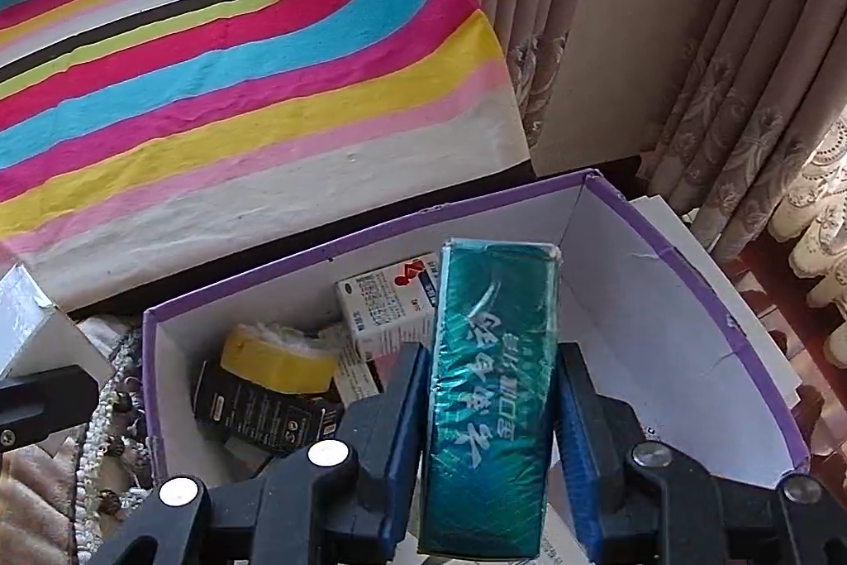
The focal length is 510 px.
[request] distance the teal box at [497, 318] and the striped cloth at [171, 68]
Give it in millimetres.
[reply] I'd say 418 millimetres.
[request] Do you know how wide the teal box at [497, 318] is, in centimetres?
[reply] Just about 2.5 centimetres.
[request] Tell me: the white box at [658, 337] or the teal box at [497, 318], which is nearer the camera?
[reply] The teal box is the nearer one.
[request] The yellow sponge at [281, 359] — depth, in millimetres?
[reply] It's 264 millimetres away.
